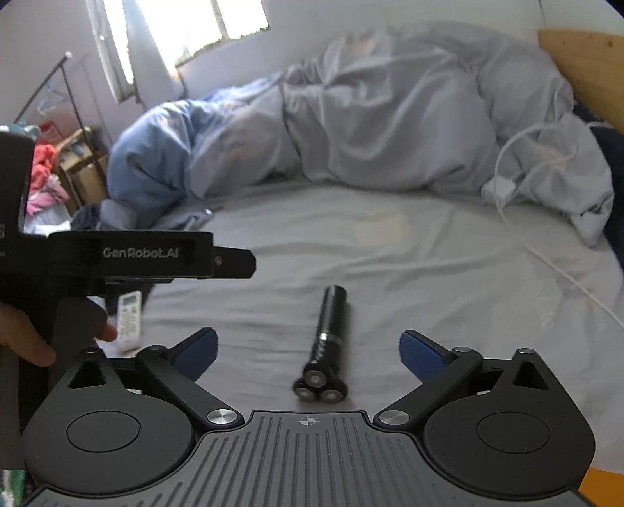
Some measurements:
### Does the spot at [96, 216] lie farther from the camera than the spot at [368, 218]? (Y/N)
Y

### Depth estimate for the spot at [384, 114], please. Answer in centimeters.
~53.5 cm

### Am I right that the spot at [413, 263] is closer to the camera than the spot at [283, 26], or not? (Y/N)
Y

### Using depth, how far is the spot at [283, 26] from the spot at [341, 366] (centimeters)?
~113.1 cm

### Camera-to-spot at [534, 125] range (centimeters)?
~43.3 cm

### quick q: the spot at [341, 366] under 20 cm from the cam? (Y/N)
N

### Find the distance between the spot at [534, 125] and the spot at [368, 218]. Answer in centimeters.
~43.9 cm

